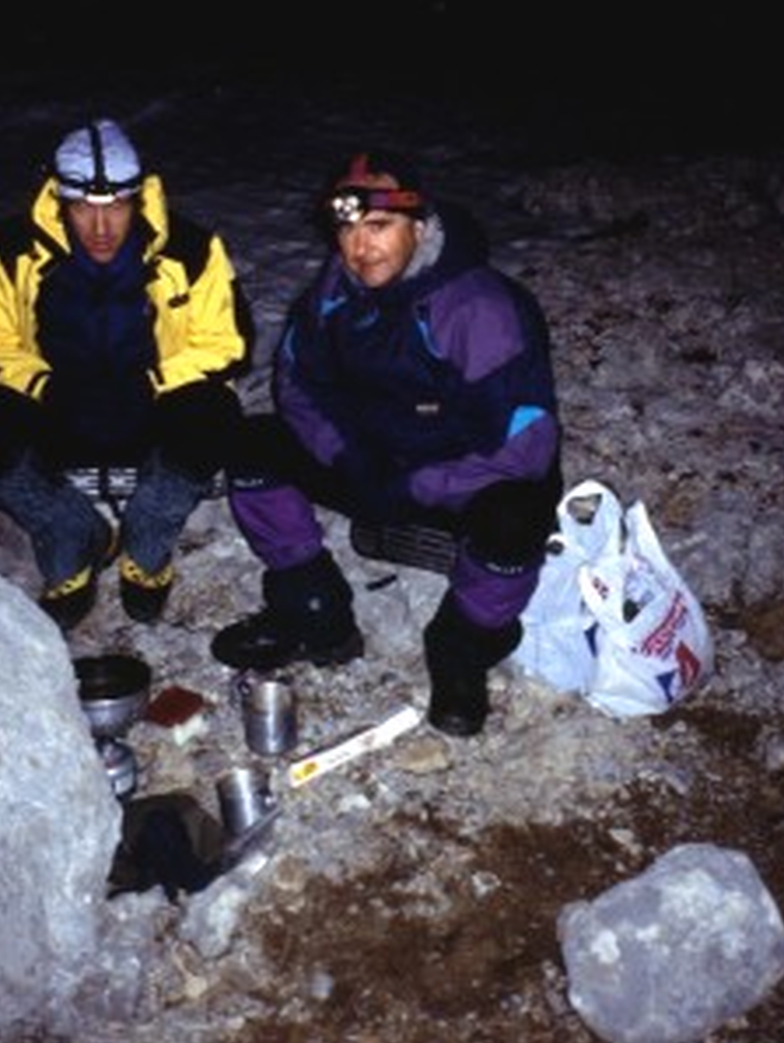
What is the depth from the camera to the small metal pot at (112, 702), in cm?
409.0
